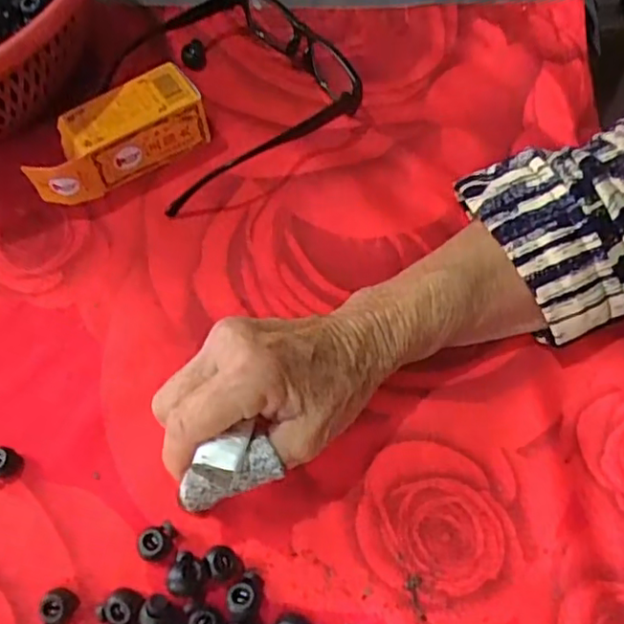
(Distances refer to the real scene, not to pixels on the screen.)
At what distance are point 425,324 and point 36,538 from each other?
0.214 meters

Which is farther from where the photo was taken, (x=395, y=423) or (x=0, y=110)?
(x=0, y=110)

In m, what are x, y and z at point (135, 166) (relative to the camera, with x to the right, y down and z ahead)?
(-0.111, -0.092, 0.397)

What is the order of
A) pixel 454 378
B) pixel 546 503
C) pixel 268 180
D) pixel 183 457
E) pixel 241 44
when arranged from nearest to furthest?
pixel 183 457, pixel 546 503, pixel 454 378, pixel 268 180, pixel 241 44

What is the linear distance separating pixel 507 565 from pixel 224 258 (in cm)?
21.8

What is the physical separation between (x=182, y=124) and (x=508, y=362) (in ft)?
0.784

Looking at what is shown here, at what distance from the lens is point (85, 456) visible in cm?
32.3

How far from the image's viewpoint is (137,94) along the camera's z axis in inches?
15.23

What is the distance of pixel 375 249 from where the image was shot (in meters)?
0.376

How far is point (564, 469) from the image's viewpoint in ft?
1.011

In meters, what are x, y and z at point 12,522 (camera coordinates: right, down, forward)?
(-0.147, 0.103, 0.312)

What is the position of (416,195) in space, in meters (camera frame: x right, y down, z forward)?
(0.062, -0.069, 0.381)

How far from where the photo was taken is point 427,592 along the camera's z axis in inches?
11.35

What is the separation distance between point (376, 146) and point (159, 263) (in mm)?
152

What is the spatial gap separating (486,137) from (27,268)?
0.970 ft

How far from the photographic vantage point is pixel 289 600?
0.292m

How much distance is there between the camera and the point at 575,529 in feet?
0.972

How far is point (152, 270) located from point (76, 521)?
0.475 feet

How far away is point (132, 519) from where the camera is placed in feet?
1.022

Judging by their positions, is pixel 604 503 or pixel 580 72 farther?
pixel 580 72

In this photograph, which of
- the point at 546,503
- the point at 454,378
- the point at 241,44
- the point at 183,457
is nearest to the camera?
the point at 183,457

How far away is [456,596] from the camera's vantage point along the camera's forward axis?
0.286 meters

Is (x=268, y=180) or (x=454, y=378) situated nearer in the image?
(x=454, y=378)
